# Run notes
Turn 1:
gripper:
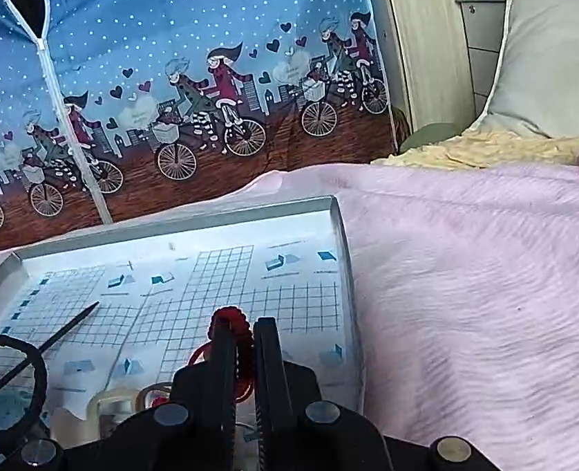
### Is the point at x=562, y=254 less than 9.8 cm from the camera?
No

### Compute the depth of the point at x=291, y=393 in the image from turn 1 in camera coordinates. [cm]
9.0

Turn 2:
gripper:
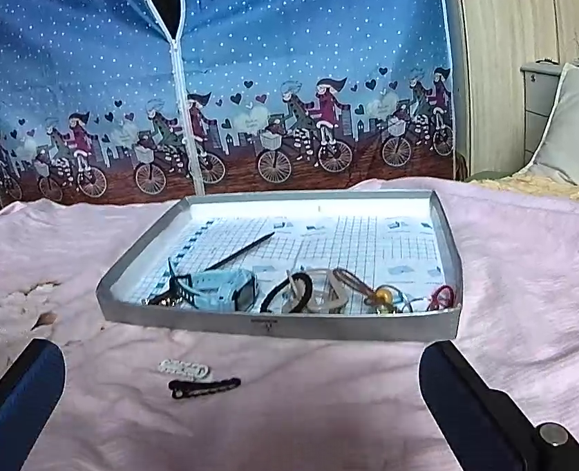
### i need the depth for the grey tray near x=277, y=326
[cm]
35.2

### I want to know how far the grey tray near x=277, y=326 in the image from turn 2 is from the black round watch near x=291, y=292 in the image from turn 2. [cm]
3.6

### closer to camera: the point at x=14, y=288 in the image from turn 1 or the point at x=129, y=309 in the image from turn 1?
point at x=129, y=309 in the image from turn 1

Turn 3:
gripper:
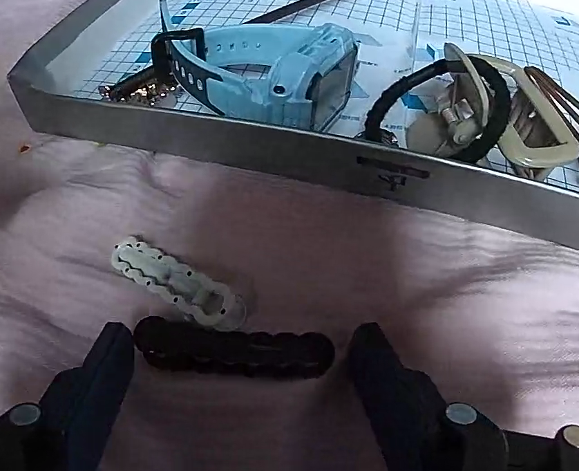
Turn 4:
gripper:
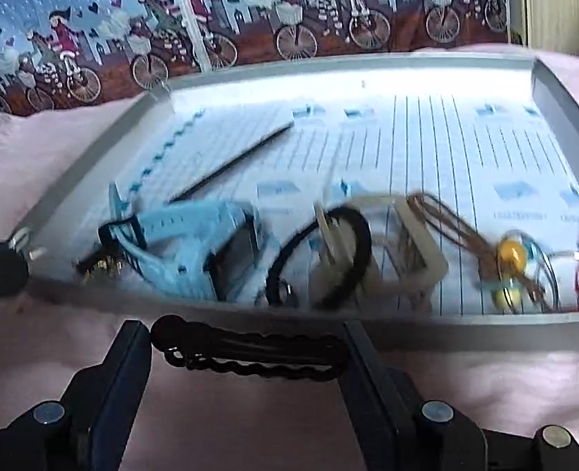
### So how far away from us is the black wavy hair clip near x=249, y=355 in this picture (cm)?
10.9

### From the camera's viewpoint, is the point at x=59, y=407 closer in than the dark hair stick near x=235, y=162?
Yes

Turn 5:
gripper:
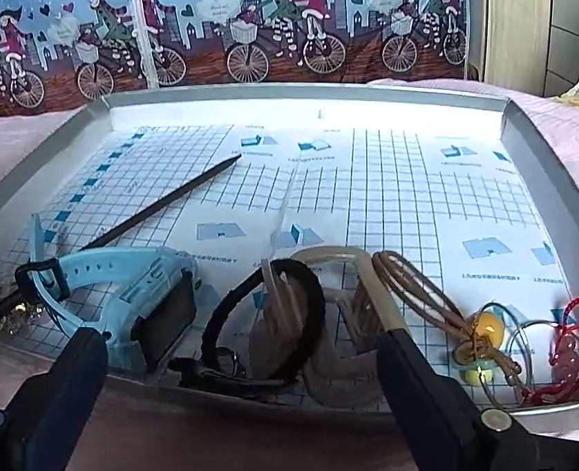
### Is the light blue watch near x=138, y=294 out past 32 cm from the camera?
No

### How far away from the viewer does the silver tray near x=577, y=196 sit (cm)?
19.1

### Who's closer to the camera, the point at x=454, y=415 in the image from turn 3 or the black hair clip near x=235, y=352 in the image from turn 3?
point at x=454, y=415 in the image from turn 3

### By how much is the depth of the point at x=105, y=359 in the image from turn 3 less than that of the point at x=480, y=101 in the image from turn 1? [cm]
95.1

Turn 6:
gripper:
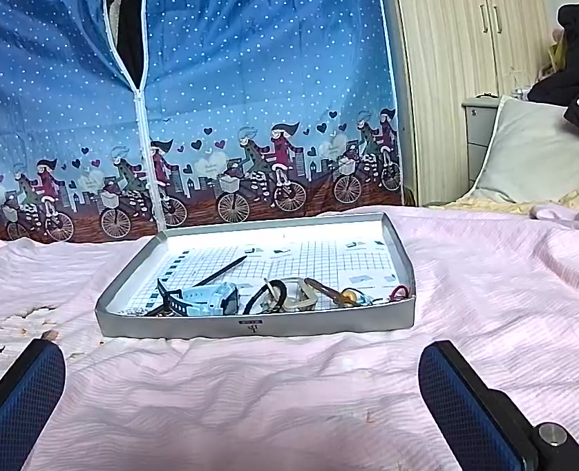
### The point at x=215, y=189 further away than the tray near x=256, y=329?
Yes

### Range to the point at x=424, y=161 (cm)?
138.0

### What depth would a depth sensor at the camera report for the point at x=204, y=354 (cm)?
39.5

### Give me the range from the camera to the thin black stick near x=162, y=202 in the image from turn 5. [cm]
23.5

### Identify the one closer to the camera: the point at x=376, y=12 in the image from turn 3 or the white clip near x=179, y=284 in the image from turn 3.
white clip near x=179, y=284 in the image from turn 3

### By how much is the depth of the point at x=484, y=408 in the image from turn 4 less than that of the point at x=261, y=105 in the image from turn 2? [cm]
96.5

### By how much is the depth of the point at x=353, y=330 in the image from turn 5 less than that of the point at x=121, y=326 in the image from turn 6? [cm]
26.3

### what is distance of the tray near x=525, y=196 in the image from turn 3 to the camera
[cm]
12.0

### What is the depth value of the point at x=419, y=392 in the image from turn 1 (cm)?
20.2

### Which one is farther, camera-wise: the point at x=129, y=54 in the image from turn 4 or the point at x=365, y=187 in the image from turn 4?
point at x=129, y=54 in the image from turn 4

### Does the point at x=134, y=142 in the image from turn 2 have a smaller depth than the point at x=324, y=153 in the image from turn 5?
No

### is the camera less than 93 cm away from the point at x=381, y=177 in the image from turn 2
No

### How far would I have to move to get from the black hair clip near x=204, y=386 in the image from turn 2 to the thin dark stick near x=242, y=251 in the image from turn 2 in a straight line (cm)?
19.7

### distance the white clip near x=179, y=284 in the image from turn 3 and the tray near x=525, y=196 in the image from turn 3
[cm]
11.3

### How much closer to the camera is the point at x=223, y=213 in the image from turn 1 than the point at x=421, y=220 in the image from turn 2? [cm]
15.4

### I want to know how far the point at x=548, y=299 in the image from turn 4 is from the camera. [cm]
16.5

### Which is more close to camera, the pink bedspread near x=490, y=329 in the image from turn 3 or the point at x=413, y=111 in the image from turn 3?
pink bedspread near x=490, y=329 in the image from turn 3

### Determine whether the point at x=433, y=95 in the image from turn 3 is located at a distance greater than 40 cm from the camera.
No

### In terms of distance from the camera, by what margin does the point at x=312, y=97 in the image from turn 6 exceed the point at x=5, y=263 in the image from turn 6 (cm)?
59.4

